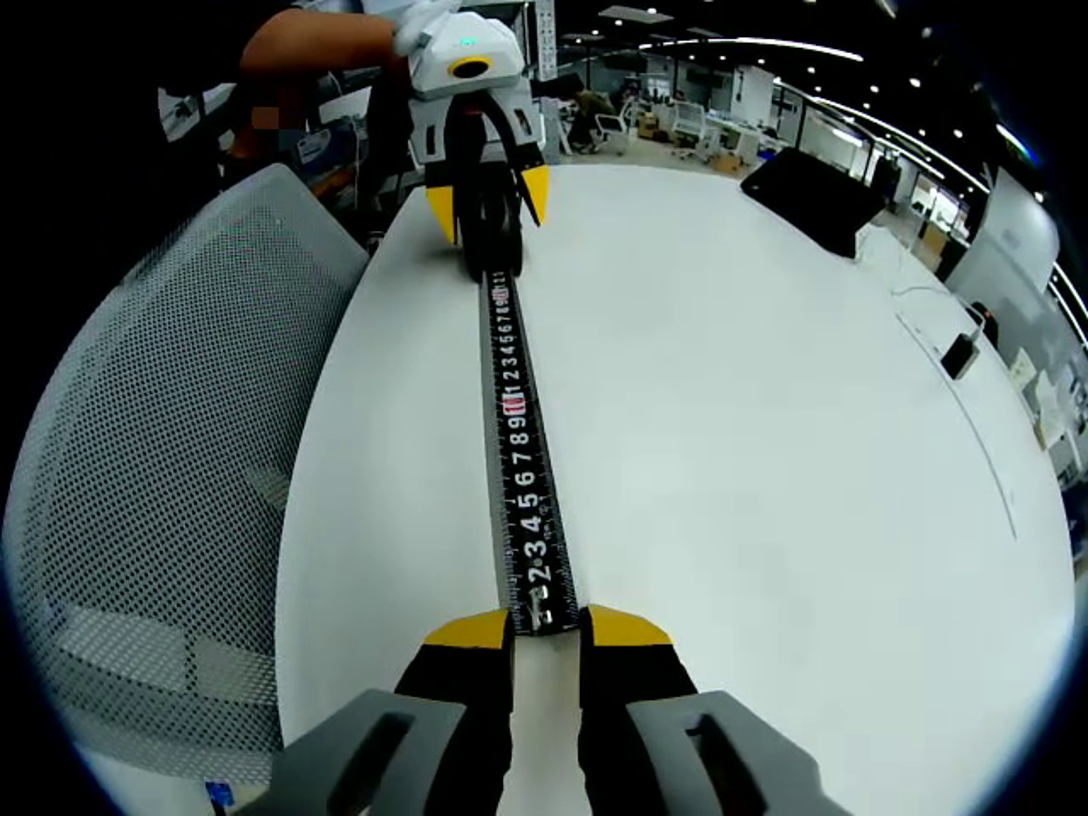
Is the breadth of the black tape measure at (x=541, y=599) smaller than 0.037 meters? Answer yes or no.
yes
